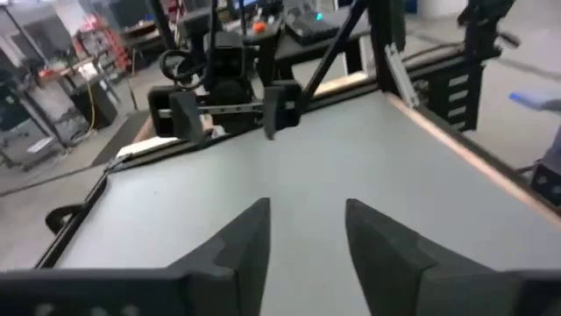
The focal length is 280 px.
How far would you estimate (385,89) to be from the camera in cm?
67.4

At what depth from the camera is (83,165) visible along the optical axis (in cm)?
301.1

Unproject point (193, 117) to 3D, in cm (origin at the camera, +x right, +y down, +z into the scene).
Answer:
(-9.9, -4.8, 31.4)

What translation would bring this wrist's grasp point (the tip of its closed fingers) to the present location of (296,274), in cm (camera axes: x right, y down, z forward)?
(0.6, 11.8, 23.3)

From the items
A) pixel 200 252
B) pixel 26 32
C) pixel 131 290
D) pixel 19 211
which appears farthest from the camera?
pixel 26 32

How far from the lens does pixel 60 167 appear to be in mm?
3152

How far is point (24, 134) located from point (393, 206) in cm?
506.0

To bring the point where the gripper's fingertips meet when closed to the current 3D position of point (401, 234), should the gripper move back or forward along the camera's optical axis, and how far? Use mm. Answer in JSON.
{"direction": "back", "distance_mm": 35}

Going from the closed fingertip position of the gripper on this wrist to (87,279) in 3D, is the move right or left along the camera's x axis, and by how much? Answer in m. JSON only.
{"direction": "left", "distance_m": 0.034}

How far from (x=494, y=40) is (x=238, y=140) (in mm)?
626

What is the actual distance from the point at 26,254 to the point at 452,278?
271.9cm

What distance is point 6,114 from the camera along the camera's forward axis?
3.392 m

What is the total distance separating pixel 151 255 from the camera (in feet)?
1.435

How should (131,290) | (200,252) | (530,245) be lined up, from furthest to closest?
(530,245), (200,252), (131,290)

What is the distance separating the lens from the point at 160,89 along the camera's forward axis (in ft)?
1.075

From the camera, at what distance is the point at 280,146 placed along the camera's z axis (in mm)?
598

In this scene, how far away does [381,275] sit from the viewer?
7.5 cm

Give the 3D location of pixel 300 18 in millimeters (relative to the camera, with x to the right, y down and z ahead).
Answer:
(79, -650, 1296)

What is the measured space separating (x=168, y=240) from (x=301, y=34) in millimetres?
853

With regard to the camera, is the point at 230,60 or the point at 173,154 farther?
the point at 173,154

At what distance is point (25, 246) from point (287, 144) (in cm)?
248.2

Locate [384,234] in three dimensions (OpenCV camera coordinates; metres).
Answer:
(0.027, 0.019, 0.074)

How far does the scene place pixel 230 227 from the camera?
7.9 cm

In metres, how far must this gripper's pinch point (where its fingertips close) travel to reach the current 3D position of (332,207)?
0.317

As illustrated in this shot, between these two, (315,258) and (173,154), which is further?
(173,154)

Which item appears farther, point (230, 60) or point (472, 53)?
point (472, 53)

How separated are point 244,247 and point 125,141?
364.2 centimetres
